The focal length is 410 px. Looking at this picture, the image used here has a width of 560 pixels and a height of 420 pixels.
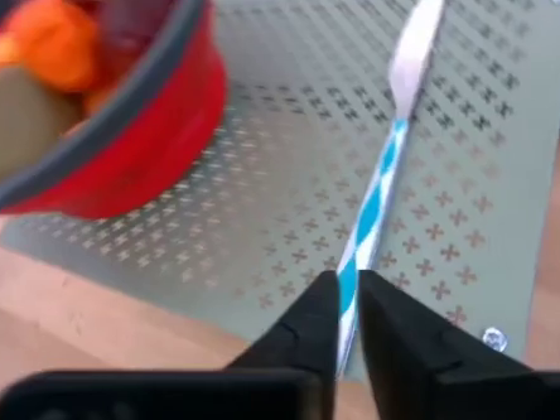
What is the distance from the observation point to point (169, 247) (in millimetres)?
222

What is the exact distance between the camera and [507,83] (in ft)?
0.596

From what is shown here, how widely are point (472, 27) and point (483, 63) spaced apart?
0.026 meters

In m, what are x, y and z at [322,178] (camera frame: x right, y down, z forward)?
(0.021, -0.016, 0.204)

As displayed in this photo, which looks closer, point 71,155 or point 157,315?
point 71,155

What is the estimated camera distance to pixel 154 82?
0.165 m

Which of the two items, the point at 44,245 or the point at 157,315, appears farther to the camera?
the point at 157,315

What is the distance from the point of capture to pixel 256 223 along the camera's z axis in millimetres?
207

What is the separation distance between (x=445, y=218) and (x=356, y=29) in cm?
13.2

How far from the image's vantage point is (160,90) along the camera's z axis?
174mm

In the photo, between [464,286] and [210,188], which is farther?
[210,188]

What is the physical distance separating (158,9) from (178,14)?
0.017 m

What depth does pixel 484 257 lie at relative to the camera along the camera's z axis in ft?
0.499

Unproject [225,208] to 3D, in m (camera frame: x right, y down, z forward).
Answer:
(-0.029, -0.001, 0.220)

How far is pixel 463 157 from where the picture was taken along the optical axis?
0.575 ft

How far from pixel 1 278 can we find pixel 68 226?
34.3cm

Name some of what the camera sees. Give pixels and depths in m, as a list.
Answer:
- red bowl (140, 138): 0.183 m

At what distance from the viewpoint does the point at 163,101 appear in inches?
7.16
